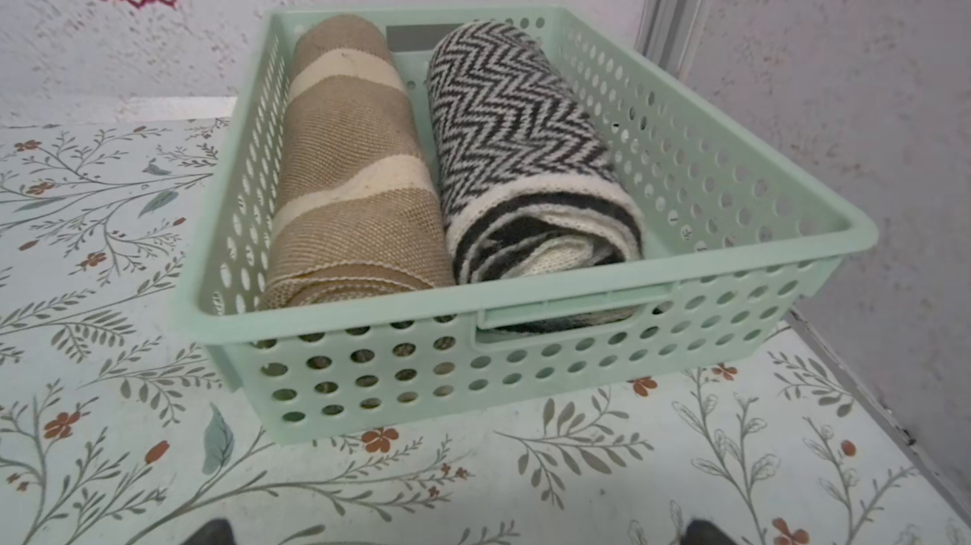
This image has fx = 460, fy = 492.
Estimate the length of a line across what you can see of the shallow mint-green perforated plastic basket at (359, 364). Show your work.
Real size: about 25.4 cm
Edge pixels: (193, 243), (758, 139)
Size in pixels = sqrt((758 - 193)^2 + (243 - 139)^2) = 574 px
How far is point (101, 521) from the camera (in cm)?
17.2
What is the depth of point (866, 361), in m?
0.285
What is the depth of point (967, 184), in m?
0.230
